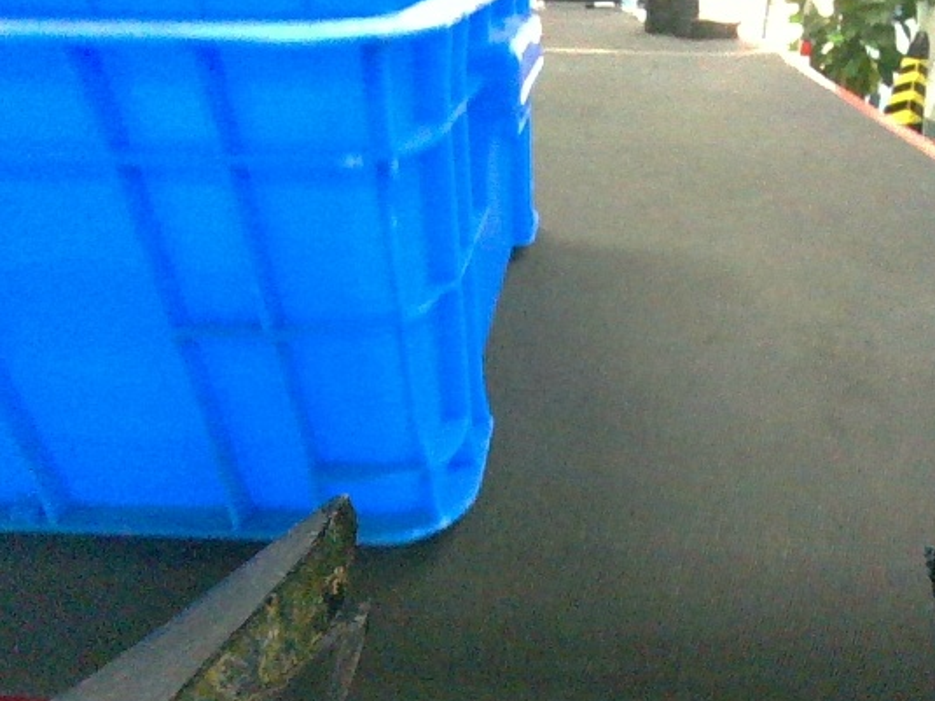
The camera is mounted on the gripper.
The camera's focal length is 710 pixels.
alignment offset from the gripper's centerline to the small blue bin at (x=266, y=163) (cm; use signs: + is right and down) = (-8.7, -2.5)
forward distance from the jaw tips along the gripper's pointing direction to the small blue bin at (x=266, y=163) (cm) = 10.1
